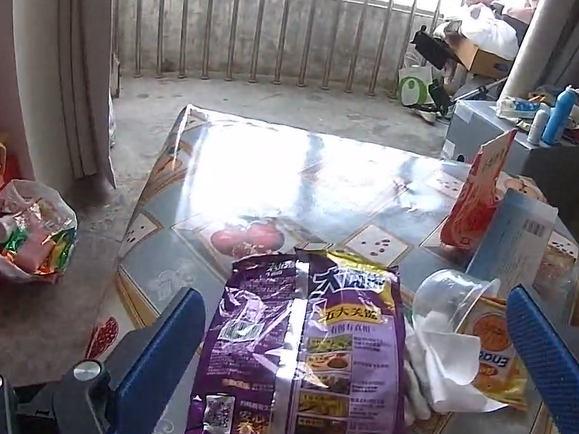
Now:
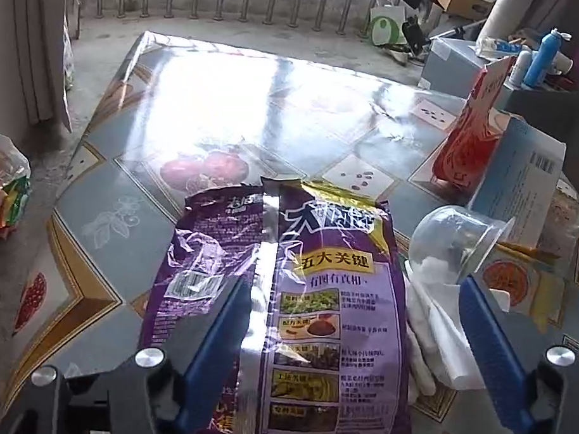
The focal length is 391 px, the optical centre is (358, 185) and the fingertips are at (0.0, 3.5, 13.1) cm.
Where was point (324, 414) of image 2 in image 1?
[337, 426]
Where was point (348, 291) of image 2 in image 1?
[359, 336]
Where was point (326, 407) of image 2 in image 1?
[339, 420]
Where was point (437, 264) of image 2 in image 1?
[438, 317]
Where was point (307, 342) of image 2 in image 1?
[326, 373]
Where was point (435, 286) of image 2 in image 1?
[433, 334]
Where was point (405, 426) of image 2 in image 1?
out of view
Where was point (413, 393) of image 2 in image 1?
[410, 417]
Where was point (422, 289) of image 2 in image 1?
[422, 336]
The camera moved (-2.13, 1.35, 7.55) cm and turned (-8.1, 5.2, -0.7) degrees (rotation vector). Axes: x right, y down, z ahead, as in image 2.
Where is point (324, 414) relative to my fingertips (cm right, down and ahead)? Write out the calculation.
Same point in image 1: (337, 426)
Lens distortion: too large to triangulate
Depth by eye ≈ 18.0 cm
Right of the camera ≈ -1.8 cm
Down from the camera ≈ 12.1 cm
From the fingertips = (right, down, depth) - fingertips = (-1.8, 12.1, 18.0) - (0.0, 3.5, 13.1) = (-1.8, 8.6, 4.9) cm
Would closing now pinch that exact spot? no
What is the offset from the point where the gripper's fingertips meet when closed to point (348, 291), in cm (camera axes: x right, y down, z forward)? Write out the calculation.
Same point in image 1: (359, 336)
Lens distortion: small
With the camera's turn undone = (359, 336) rotated by (8.1, -5.2, 0.7) degrees = (323, 276)
Shift in x = 323 - 348 = -25 px
Pixels from centre = 323 - 358 = -35 px
Depth = (focal length · move right - pixels from centre · move ahead) / shift = (391 · (-2.13) - (-35) · 7.55) / (-25) = (-832.83 - (-264.25)) / (-25) = -568.58 / (-25) = 22.7 cm
Right of the camera ≈ -0.6 cm
Down from the camera ≈ 6.4 cm
From the fingertips = (right, down, depth) - fingertips = (-0.6, 6.4, 22.7) - (0.0, 3.5, 13.1) = (-0.6, 2.9, 9.6) cm
Would closing now pinch that exact spot? no
